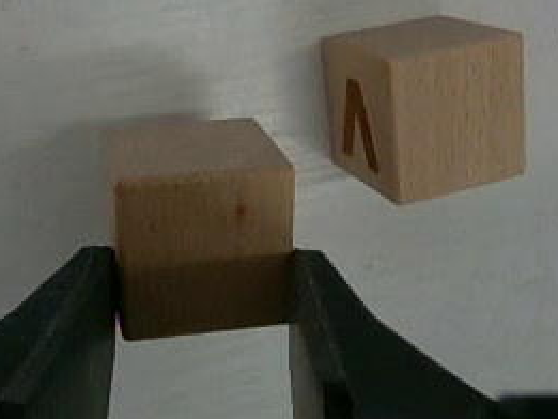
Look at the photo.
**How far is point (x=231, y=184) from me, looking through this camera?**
The camera is 0.134 m from point (x=231, y=184).

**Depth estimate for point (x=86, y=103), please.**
Somewhere near 0.166 m.

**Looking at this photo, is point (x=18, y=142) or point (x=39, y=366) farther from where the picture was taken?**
My answer is point (x=18, y=142).

